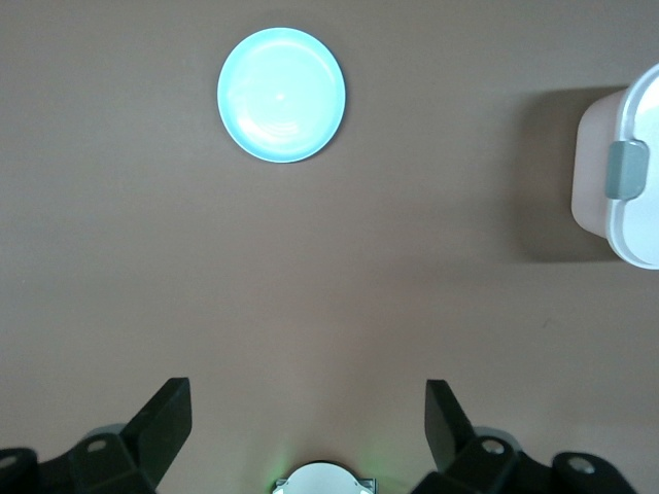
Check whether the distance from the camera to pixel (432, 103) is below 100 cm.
yes
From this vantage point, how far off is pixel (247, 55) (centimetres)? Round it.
~57 cm
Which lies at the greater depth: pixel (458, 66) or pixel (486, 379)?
pixel (486, 379)
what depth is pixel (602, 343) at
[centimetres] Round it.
~65 cm
